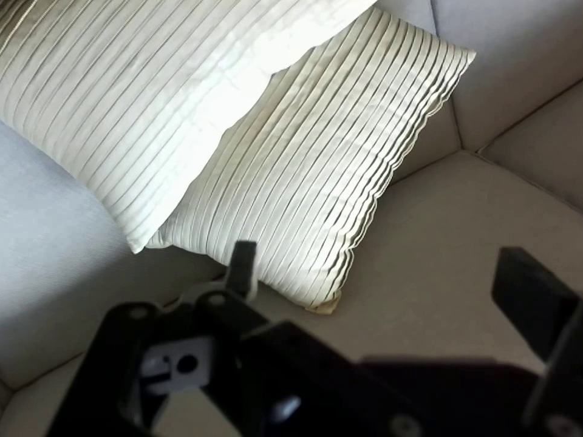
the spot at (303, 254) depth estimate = 55.1 centimeters
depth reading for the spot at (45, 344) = 64.3 centimeters
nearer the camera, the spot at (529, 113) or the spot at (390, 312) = the spot at (390, 312)
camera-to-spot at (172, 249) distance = 67.6 centimeters
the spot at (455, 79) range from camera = 65.3 centimeters
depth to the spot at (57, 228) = 59.9 centimeters
